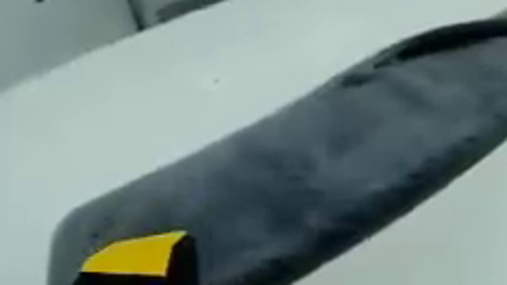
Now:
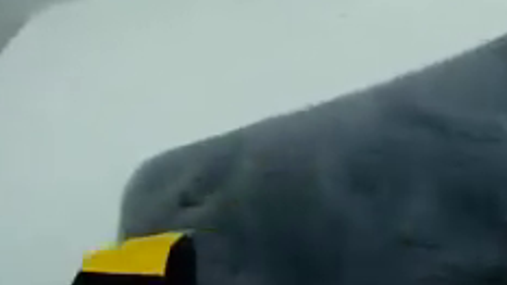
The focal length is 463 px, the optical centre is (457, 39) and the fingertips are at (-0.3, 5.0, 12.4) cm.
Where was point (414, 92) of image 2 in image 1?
[263, 134]
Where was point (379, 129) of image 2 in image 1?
[231, 167]
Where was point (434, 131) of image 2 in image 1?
[271, 164]
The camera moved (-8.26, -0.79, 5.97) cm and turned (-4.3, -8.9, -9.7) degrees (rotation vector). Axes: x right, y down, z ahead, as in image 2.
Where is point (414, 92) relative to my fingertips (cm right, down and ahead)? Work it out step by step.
Same point in image 1: (263, 134)
Lens distortion: too large to triangulate
Estimated depth ≈ 30.8 cm
Right of the camera = (x − centre x) × depth / focal length = (414 − 457) × 30.8 / 463 = -2.9 cm
Down from the camera = (y − centre y) × depth / focal length = (92 − 39) × 30.8 / 463 = 3.5 cm
From the fingertips = (right, down, depth) − fingertips = (-2.9, 3.5, 30.8) − (-0.3, 5.0, 12.4) = (-2.6, -1.5, 18.4) cm
Is that point where the fingertips would close? no
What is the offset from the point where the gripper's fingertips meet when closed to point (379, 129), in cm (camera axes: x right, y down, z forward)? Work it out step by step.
Same point in image 1: (231, 167)
Lens distortion: too large to triangulate
Estimated depth ≈ 26.9 cm
Right of the camera ≈ -4.6 cm
Down from the camera ≈ 5.4 cm
From the fingertips = (right, down, depth) − fingertips = (-4.6, 5.4, 26.9) − (-0.3, 5.0, 12.4) = (-4.3, 0.4, 14.5) cm
Is that point where the fingertips would close? no
